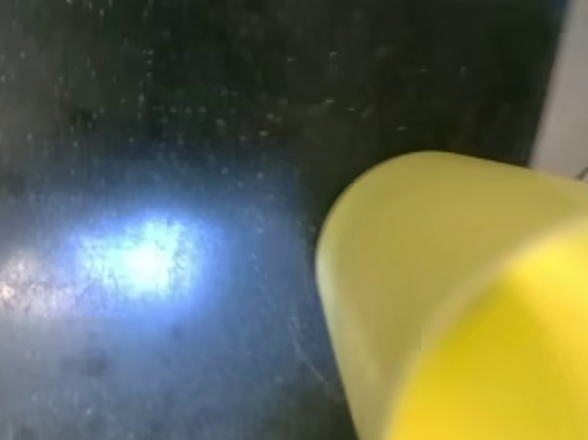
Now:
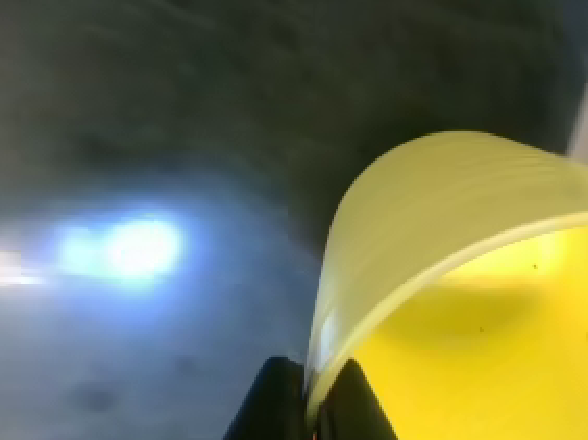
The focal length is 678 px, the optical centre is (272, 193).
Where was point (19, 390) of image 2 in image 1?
[18, 355]
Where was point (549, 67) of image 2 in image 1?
[521, 26]
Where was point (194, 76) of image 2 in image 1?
[173, 43]
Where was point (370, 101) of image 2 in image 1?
[345, 63]
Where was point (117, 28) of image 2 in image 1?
out of view
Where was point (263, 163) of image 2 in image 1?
[244, 127]
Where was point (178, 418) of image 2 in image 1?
[174, 382]
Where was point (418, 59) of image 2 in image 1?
[389, 21]
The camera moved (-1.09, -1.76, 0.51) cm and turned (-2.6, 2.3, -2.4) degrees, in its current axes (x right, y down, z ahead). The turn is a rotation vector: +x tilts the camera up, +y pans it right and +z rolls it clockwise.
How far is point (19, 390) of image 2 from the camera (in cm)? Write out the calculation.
In image 1: (18, 355)
Lens distortion: small
Without the rotation = (18, 355) rotated by (2.6, -2.3, 2.4) degrees = (-17, 314)
Disparity in y = 314 - 390 = -76 px
Pixels from centre = 314 - 193 = 121 px
Depth = (focal length * move down - pixels from centre * move ahead) / disparity = (678 * (-1.76) - 121 * 0.51) / (-76) = (-1193.28 - 61.71) / (-76) = -1254.99 / (-76) = 16.5 cm
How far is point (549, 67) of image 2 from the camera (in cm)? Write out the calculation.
In image 1: (521, 26)
Lens distortion: small
Without the rotation = (521, 26) rotated by (2.6, -2.3, 2.4) degrees = (501, 6)
Disparity in y = 6 - 67 = -61 px
Pixels from centre = 6 - 193 = -187 px
Depth = (focal length * move down - pixels from centre * move ahead) / disparity = (678 * (-1.76) - (-187) * 0.51) / (-61) = (-1193.28 - (-95.37)) / (-61) = -1097.91 / (-61) = 18.0 cm
